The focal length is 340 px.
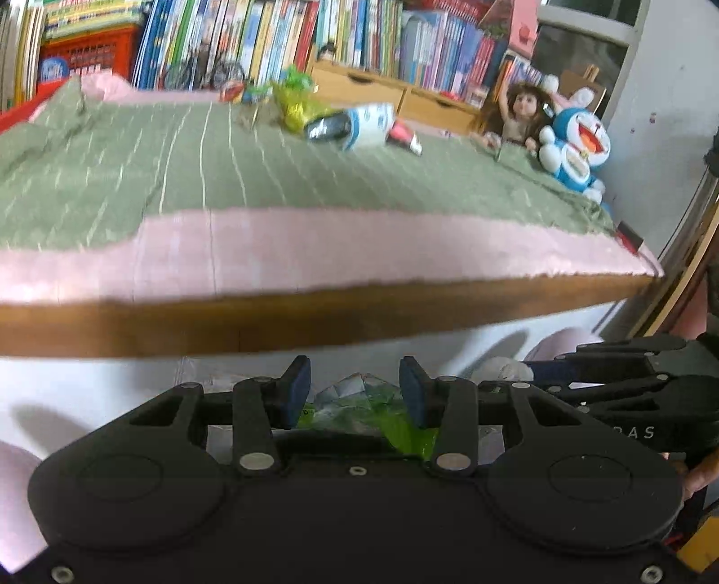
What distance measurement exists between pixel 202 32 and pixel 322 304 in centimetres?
65.2

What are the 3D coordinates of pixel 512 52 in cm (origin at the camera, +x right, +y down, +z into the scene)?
(44.1, -64.8, 70.9)

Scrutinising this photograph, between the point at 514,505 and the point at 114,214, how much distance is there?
238 mm

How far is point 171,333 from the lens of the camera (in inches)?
6.75

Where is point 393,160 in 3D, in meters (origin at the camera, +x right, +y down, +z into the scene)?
(0.048, -0.154, 0.405)

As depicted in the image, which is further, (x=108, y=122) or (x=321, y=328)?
(x=108, y=122)

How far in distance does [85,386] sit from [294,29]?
28.43 inches

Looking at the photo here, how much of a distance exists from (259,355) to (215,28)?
65.1cm

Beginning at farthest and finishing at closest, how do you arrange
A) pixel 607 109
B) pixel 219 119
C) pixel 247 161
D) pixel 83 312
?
pixel 607 109 → pixel 219 119 → pixel 247 161 → pixel 83 312

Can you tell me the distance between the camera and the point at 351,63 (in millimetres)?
679

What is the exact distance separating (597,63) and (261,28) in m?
0.909

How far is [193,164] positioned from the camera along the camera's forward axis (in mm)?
255

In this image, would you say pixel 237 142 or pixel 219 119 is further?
pixel 219 119

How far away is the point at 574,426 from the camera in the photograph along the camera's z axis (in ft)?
0.199

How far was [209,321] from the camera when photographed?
0.547ft

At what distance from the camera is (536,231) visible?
1.190ft

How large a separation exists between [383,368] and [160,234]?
0.242 meters

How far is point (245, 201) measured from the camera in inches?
9.02

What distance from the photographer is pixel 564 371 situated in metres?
0.155

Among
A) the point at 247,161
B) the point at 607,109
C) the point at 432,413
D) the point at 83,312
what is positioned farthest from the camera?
the point at 607,109

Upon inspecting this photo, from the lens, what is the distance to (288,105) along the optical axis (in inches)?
14.06

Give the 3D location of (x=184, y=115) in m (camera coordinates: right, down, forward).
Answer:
(-0.224, -0.220, 0.362)

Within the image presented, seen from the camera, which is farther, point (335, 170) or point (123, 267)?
point (335, 170)
